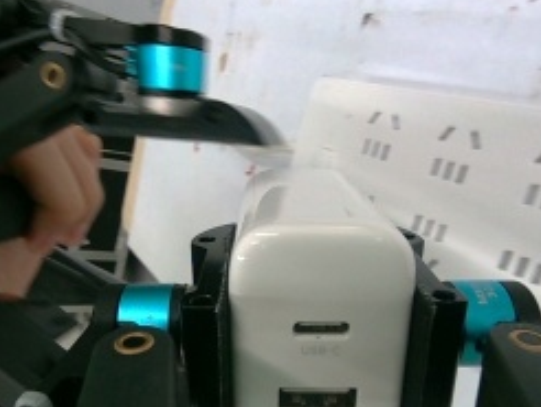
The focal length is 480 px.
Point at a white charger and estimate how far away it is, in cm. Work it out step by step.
Pixel: (322, 258)
Endpoints: (234, 330), (407, 330)
Size in pixels = 407 - 234 = 173 px
Physical size ≈ 2.9 cm
Distance from the camera = focal length × physical size / size in pixels = 480 × 2.9 / 173 = 8.0 cm
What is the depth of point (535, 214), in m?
0.167
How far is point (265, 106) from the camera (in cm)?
35.6
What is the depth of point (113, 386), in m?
0.061
